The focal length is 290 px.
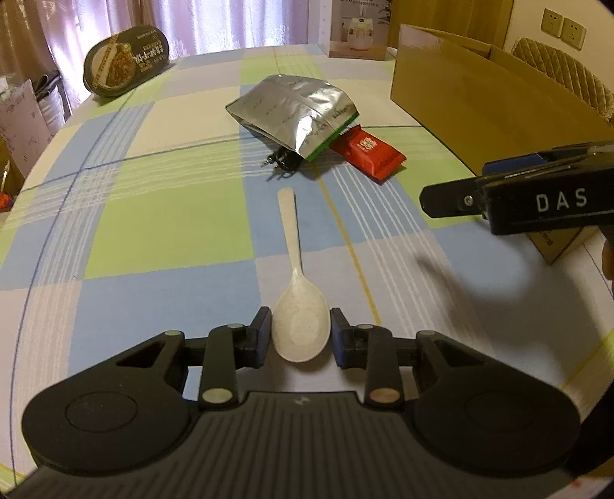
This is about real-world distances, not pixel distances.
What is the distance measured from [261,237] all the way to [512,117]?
26.0 cm

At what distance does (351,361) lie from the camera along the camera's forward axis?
102 millimetres

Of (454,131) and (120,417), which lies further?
(454,131)

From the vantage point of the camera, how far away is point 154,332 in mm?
164

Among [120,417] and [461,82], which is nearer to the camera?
[120,417]

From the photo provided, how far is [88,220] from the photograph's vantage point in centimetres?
22.6

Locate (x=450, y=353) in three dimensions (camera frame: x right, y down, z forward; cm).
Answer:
(4.8, 3.6, 7.9)

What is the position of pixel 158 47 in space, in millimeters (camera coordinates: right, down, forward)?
(-307, -421, 450)

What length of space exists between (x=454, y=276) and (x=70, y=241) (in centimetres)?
34.0

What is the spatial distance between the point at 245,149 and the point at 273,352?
0.716 feet

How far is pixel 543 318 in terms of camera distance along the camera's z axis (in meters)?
0.17

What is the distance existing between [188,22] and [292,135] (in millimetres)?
1406

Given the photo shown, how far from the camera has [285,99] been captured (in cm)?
26.2

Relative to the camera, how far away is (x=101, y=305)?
172mm

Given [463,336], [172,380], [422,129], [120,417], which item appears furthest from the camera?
[422,129]

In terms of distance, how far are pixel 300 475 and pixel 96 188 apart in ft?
1.08

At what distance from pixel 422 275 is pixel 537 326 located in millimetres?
114

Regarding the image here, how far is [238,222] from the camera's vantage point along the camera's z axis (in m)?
0.23

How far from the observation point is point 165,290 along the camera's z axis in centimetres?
18.4

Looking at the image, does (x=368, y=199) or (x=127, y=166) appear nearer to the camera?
(x=368, y=199)

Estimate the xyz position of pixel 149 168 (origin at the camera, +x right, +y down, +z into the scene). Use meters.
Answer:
(-0.165, -0.082, 0.273)

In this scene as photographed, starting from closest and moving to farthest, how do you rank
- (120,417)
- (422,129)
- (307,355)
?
(120,417) < (307,355) < (422,129)

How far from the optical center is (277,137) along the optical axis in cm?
26.0
